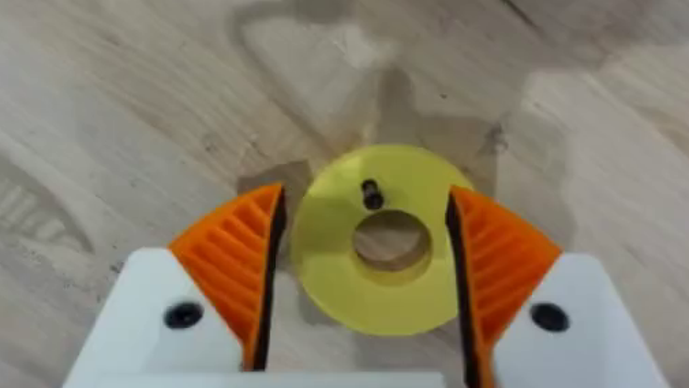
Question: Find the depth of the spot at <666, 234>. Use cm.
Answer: I'd say 23.2 cm.

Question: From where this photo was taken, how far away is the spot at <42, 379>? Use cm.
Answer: It's 27.7 cm away.

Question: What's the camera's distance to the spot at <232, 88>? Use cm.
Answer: Roughly 22.4 cm.

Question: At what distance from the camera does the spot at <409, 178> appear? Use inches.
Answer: 8.5 in or so.

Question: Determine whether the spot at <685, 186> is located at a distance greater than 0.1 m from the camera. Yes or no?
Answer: Yes

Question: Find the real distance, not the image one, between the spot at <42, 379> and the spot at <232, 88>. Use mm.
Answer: Around 195 mm.

